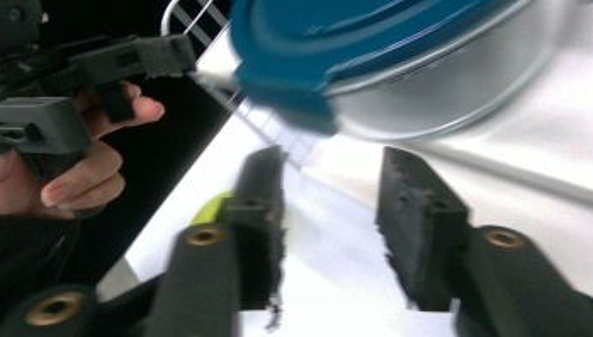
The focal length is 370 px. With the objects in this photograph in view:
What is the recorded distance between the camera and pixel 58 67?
0.753ft

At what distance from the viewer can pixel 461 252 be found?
7.2 centimetres

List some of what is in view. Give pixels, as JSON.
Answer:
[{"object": "container", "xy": [410, 34]}]

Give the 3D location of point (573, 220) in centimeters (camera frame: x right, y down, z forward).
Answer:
(20.9, 3.9, 27.8)

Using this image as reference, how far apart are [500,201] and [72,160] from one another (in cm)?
33.2

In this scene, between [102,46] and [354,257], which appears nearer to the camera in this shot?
[102,46]

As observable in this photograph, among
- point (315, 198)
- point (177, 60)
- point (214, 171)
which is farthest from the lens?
point (214, 171)

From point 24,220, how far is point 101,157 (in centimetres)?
9.2

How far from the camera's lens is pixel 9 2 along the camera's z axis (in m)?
0.209

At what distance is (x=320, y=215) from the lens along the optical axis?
430mm

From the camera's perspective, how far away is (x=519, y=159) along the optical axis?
0.323 meters

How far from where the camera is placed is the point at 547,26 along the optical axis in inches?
15.12

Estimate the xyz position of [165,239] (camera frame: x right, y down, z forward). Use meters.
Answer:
(-0.199, 0.108, 0.564)

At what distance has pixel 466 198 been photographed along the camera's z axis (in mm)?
331

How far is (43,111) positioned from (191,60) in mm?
102

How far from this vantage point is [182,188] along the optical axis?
0.609m

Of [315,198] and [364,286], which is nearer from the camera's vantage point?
[364,286]

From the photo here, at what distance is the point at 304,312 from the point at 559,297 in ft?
1.132
